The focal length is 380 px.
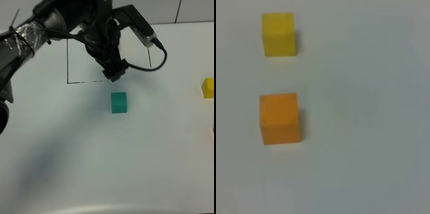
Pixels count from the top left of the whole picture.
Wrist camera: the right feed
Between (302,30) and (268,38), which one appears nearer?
(268,38)

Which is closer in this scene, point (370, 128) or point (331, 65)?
point (370, 128)

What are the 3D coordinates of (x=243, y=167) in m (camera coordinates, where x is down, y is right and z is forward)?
(0.063, -0.083, 0.396)

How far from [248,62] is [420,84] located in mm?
220

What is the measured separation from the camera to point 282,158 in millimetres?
403

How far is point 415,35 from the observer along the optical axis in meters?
0.535

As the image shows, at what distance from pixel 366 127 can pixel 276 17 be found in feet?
0.584

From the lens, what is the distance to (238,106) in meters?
0.447

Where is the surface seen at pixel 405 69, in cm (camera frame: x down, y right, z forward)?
(-4.8, 10.6, 49.2)

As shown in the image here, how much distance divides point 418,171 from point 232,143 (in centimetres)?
20.1

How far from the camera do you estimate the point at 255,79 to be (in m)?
0.474

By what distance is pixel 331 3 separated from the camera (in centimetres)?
57.7

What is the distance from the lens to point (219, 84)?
0.468m

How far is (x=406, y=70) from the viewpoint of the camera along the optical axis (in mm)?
491

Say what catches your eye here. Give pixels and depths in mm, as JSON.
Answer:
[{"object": "orange cube", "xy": [279, 119], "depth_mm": 383}, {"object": "yellow cube", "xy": [278, 33], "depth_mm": 462}]

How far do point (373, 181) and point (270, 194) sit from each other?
0.104 metres

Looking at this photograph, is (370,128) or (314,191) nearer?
(314,191)

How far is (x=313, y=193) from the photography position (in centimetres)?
38.0
